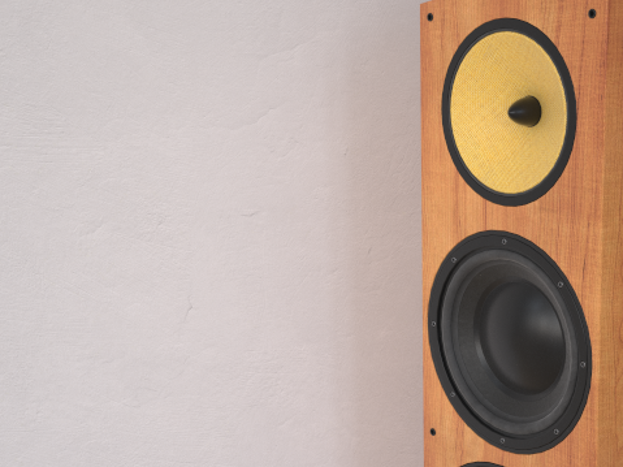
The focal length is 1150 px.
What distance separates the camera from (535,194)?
1049 mm

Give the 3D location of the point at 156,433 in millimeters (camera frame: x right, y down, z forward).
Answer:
(-185, 240, 1390)

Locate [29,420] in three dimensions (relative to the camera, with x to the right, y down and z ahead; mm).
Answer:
(-321, 214, 1332)

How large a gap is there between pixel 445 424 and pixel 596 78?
1.34 ft

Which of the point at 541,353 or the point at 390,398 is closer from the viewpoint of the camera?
the point at 541,353

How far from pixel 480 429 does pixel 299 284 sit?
1.19ft

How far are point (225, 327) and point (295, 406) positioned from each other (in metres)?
0.14

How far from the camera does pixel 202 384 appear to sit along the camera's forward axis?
55.2 inches

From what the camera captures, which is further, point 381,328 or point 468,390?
point 381,328

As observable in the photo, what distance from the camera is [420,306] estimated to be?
1.50m

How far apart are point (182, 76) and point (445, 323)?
16.7 inches

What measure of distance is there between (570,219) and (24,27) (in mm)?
627

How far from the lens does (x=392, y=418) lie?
1.51 meters

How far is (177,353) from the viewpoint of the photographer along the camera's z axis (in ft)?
4.54

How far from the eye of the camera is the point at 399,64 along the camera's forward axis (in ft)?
4.70

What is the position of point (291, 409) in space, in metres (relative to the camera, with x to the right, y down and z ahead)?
(-0.02, 0.22, 1.45)

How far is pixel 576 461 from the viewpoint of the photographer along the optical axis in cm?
105

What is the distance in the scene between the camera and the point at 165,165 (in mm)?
1344

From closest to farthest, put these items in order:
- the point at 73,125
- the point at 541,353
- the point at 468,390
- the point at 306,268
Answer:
the point at 541,353 < the point at 468,390 < the point at 73,125 < the point at 306,268

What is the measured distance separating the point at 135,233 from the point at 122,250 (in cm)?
2

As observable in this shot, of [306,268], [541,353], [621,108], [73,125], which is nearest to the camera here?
[621,108]

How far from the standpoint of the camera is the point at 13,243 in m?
1.30

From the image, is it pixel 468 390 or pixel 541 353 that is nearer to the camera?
pixel 541 353
